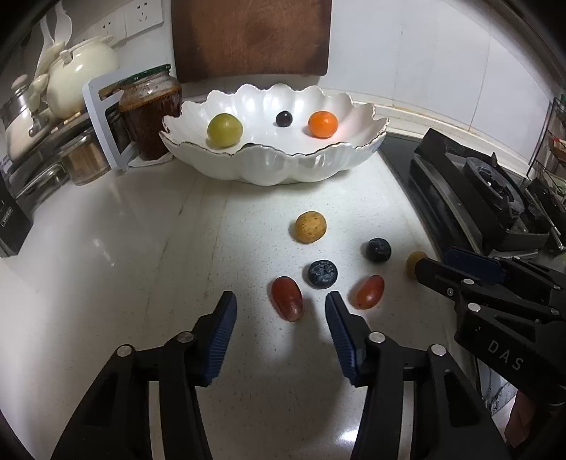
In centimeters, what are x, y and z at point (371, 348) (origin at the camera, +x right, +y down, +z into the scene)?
(3.4, 4.0, 6.9)

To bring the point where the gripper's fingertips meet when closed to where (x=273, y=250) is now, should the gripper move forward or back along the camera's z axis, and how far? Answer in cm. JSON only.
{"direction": "forward", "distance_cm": 4.8}

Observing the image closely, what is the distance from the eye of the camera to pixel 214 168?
0.178 metres

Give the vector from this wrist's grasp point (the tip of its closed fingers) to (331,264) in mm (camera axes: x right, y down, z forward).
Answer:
(38, -17, 25)

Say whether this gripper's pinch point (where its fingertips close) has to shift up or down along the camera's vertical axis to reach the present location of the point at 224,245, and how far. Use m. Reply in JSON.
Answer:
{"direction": "up", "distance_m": 0.030}

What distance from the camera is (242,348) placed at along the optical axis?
0.423 feet

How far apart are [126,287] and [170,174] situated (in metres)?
0.169

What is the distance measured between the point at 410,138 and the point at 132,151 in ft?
1.680

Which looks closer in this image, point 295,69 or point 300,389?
point 300,389

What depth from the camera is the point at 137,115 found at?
21.7cm

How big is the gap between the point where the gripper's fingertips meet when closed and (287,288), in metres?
0.012

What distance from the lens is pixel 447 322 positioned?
13.0 centimetres

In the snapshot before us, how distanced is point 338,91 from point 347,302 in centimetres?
39.1

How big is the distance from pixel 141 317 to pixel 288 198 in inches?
6.93

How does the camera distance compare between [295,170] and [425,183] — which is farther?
[425,183]

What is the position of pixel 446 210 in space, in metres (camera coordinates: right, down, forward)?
(0.203, -0.036, 0.207)

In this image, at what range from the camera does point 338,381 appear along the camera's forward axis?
0.113 metres

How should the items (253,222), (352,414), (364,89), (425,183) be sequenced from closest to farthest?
(352,414), (253,222), (425,183), (364,89)

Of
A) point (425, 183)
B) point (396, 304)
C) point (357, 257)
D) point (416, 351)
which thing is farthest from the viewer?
point (425, 183)

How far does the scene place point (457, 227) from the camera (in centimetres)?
19.0

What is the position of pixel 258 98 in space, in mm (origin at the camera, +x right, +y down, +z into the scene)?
(-39, -251, 327)

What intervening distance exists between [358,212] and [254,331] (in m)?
0.148

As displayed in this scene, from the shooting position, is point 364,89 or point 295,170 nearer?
point 295,170

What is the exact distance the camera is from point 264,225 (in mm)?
197

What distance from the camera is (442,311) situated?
13.7 centimetres

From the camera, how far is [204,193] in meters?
0.229

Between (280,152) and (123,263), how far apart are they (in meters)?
0.175
